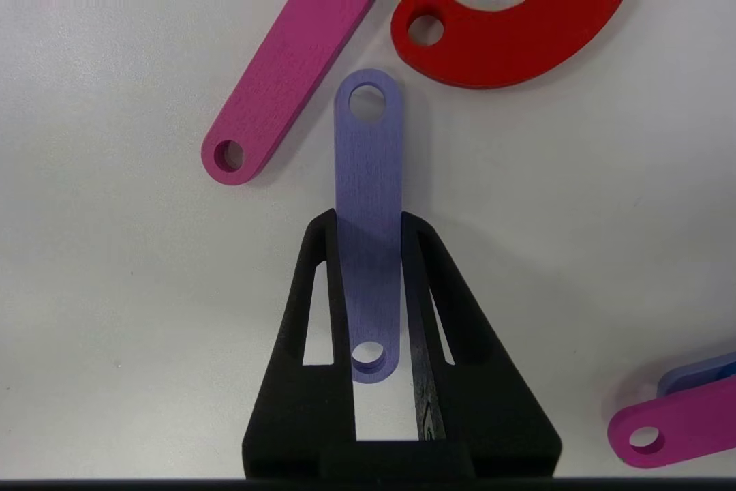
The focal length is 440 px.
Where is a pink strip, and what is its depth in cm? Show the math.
Location: (282, 82)
Edge pixels: (251, 61), (309, 99)
Apparent span = sqrt((309 - 251)^2 + (99 - 61)^2) = 69 px
Physical span ≈ 1.9 cm
Depth = focal length * physical span / apparent span = 440 * 1.9 / 69 = 12.1 cm
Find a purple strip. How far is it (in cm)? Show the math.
Location: (368, 157)
Edge pixels: (369, 69), (369, 383)
Apparent span = 383 - 69 = 314 px
Physical span ≈ 8.8 cm
Depth = focal length * physical span / apparent span = 440 * 8.8 / 314 = 12.3 cm
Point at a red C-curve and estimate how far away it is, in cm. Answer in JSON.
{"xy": [503, 47], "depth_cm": 11.2}
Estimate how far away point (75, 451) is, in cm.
16.7
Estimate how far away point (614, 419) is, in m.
0.13
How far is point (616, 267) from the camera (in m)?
0.13
